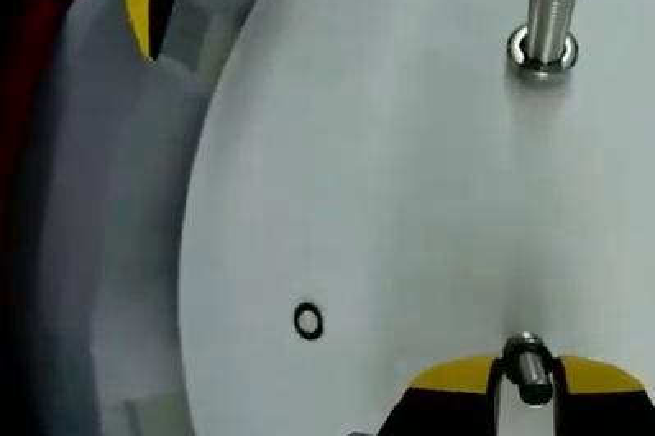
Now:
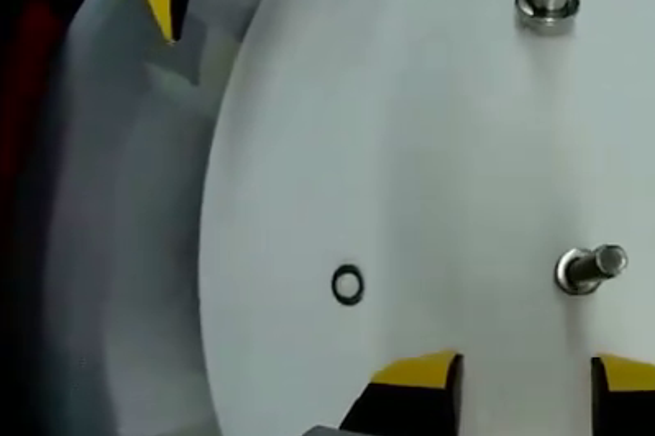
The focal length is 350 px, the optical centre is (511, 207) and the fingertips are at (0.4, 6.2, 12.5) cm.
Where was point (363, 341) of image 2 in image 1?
[321, 373]
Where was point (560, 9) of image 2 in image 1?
[555, 61]
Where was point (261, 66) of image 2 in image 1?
[250, 74]
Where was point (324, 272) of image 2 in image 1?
[288, 306]
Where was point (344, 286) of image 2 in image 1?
[305, 322]
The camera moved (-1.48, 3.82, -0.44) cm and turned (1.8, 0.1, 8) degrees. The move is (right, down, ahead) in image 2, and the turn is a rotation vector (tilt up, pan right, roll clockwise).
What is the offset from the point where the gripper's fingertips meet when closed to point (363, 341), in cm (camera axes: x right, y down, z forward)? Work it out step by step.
Match in image 1: (321, 373)
Lens distortion: too large to triangulate
Depth by eye ≈ 14.1 cm
Right of the camera ≈ -6.7 cm
Down from the camera ≈ 6.2 cm
Offset = (right, down, depth) − fingertips = (-6.7, 6.2, 14.1) − (0.4, 6.2, 12.5) = (-7.1, 0.0, 1.6) cm
Is that point where the fingertips would close? no
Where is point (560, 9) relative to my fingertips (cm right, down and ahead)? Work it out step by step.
Match in image 1: (555, 61)
Lens distortion: too large to triangulate
Depth by eye ≈ 16.5 cm
Right of the camera ≈ 2.6 cm
Down from the camera ≈ -10.7 cm
Offset = (right, down, depth) − fingertips = (2.6, -10.7, 16.5) − (0.4, 6.2, 12.5) = (2.2, -16.9, 4.0) cm
Is that point where the fingertips would close? no
